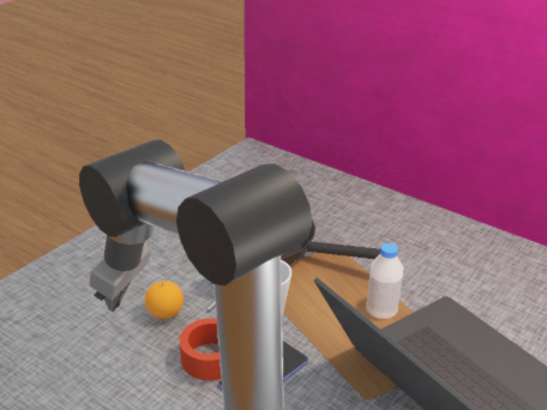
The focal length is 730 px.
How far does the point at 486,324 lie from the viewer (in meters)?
1.341

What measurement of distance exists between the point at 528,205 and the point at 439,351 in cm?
45.6

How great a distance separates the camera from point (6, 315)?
1.358 m

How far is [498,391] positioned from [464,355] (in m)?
0.091

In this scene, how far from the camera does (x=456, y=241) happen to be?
1.586 metres

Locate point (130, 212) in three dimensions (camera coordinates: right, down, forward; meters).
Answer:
(-0.173, 0.009, 0.881)

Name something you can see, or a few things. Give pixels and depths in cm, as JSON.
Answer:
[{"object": "laptop", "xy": [480, 374], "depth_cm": 123.2}, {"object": "bottle", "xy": [385, 283], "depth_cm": 132.3}]

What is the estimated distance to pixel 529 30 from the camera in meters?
1.406

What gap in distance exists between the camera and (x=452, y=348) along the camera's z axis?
1.285 meters

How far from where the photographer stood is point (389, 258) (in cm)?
131.1

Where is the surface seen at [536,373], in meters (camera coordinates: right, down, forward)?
(0.445, 0.285, 1.238)

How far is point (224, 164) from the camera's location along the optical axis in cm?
185.7

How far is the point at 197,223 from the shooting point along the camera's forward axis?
726mm
